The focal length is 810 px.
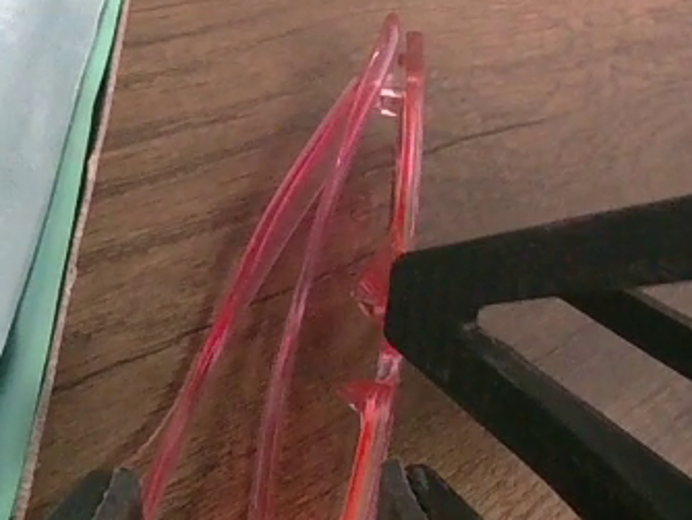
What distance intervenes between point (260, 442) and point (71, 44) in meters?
0.093

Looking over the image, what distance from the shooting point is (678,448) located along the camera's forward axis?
0.753 feet

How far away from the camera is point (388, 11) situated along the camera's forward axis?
24.0 cm

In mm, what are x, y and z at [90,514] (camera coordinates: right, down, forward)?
(-25, 25, 78)

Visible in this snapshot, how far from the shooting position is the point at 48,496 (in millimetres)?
144

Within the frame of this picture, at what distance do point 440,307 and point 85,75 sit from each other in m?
0.090

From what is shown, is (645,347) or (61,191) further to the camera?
(645,347)

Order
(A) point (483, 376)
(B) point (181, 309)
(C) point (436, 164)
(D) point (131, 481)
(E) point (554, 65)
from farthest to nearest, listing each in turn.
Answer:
1. (E) point (554, 65)
2. (C) point (436, 164)
3. (B) point (181, 309)
4. (A) point (483, 376)
5. (D) point (131, 481)

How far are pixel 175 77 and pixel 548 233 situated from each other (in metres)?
0.112

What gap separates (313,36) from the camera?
221mm

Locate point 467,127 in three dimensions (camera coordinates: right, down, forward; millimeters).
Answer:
(34, -38, 237)

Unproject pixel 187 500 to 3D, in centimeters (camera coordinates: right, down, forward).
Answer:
(-3.1, 4.6, 15.7)

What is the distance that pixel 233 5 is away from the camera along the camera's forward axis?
0.693 ft

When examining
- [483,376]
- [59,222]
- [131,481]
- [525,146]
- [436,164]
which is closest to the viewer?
[131,481]

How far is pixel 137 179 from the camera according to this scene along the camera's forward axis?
0.177 meters

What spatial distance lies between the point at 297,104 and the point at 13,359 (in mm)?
101

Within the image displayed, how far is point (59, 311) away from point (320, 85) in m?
0.102

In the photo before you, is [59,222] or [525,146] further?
[525,146]

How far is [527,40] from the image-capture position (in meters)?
0.267

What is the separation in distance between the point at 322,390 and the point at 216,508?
0.036 meters

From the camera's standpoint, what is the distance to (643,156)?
0.896ft

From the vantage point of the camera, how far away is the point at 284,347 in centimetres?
18.0

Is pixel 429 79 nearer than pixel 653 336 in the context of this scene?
No
